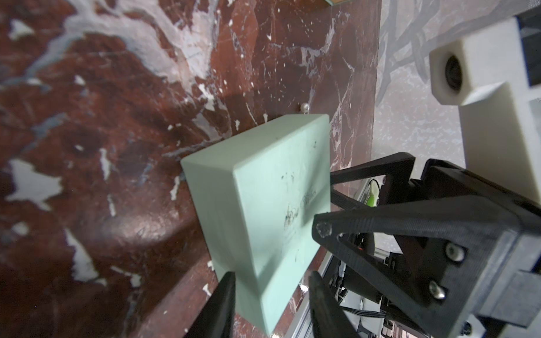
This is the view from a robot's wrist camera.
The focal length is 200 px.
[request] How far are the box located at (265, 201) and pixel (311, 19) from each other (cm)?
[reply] 16.3cm.
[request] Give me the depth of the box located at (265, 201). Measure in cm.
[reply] 8.7cm.
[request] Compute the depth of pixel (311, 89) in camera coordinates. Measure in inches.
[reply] 7.4in.
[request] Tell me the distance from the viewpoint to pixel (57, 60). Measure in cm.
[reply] 5.7cm.
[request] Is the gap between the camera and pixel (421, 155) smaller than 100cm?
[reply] Yes.
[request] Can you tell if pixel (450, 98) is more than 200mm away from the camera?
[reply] No.
